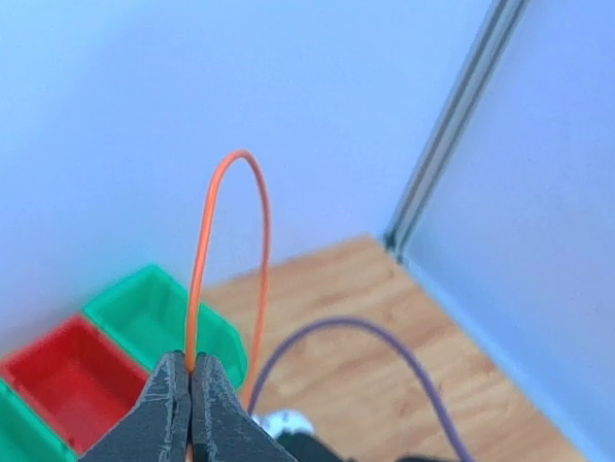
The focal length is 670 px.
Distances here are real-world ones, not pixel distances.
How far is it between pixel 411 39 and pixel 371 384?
424 millimetres

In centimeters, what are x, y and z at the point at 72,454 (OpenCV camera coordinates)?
(-22.9, 21.9, 61.4)

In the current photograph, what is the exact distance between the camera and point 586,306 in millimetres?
910

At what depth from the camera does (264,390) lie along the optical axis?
822mm

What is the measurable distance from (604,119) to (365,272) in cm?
36.5

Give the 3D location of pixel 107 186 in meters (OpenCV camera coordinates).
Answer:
(-0.211, -0.047, 0.687)

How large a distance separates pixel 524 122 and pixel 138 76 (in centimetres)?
52.2

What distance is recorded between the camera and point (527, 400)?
92.6 centimetres

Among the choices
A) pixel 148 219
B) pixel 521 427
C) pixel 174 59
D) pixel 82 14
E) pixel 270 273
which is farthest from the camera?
pixel 270 273

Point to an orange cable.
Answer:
(202, 250)

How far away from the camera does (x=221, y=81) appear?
69.6cm

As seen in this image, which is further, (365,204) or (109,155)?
(365,204)

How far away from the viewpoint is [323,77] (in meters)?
0.788

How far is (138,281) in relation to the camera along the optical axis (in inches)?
31.17

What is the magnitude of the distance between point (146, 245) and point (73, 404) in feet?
0.678

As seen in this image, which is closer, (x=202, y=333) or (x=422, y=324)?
(x=202, y=333)

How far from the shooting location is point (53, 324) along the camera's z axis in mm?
778

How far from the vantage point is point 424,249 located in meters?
1.103
